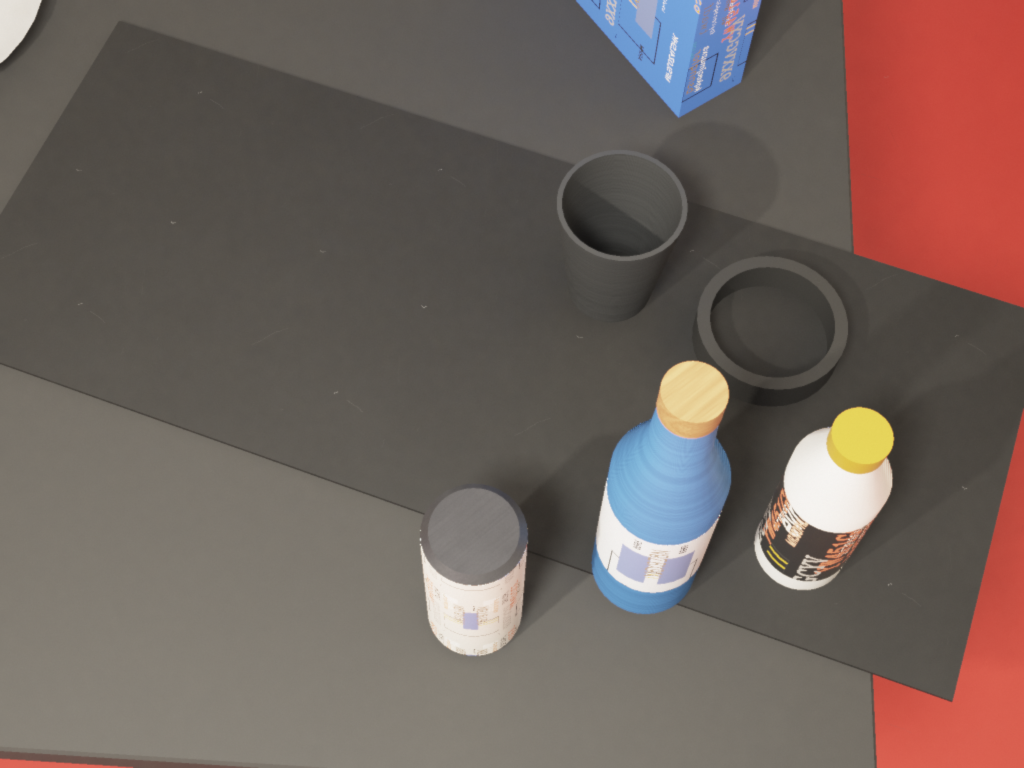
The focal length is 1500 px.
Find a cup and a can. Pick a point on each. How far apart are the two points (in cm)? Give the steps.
Cup: pixel (618, 223), depth ≈ 93.0 cm
Can: pixel (474, 567), depth ≈ 72.7 cm
Gap across the image ≈ 20.6 cm
Depth gap = 93.0 - 72.7 = 20.3 cm
Total distance = sqrt(gap across the image^2 + depth gap^2) = sqrt(20.6^2 + 20.3^2) = 28.9 cm
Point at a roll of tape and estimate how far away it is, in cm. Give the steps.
Pixel: (789, 282)
Opposite edges: (699, 301), (838, 361)
Size in the image = sqrt((838 - 699)^2 + (361 - 301)^2) = 151 px
Actual size ≈ 9.1 cm
Distance = focal length * actual size / size in the image = 1500 * 9.1 / 151 = 90.4 cm
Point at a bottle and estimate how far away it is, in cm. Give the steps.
Pixel: (826, 500)
Opposite edges: (783, 475), (873, 520)
Size in the image = sqrt((873 - 783)^2 + (520 - 475)^2) = 101 px
Actual size ≈ 5.1 cm
Distance = focal length * actual size / size in the image = 1500 * 5.1 / 101 = 75.7 cm
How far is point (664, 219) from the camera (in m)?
0.90
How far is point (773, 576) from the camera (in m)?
0.86
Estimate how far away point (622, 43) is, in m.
1.02
